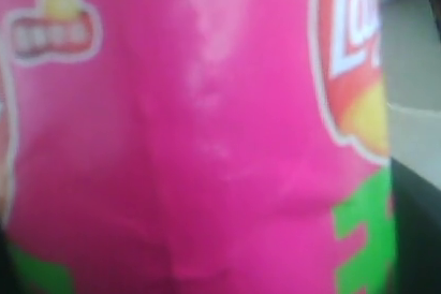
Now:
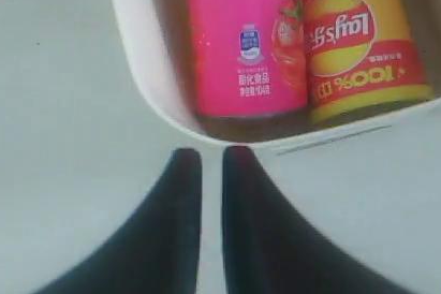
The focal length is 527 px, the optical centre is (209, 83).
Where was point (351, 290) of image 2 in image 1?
on the gripper
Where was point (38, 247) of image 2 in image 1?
out of view
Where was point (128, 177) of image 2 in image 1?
out of view
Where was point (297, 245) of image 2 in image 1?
on the gripper
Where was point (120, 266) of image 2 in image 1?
on the gripper
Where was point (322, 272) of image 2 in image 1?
on the gripper
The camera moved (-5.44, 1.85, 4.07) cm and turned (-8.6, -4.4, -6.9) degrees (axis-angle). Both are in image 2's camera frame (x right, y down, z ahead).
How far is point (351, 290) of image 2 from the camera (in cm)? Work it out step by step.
Same point in image 1: it moves with the camera, so can't triangulate
Estimated depth ≈ 6.7 cm
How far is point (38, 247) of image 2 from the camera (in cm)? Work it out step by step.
Same point in image 1: out of view, so can't triangulate
Estimated depth ≈ 37.4 cm
